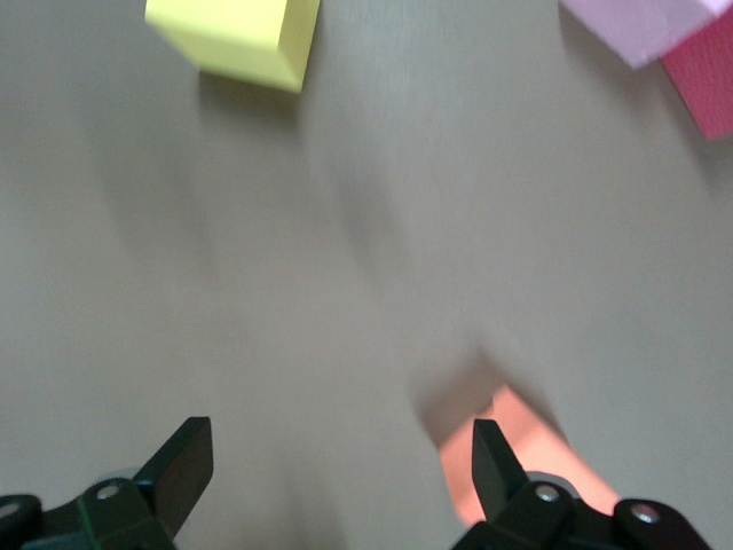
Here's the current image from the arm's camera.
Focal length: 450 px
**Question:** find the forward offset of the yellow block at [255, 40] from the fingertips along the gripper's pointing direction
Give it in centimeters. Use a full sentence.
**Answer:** Looking down the gripper's axis, the fingertips are behind the yellow block at [255, 40] by 4.9 cm.

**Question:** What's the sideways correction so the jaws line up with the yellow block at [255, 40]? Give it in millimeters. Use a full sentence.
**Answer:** The sideways correction needed to align the end effector with the yellow block at [255, 40] is 41 mm to the left.

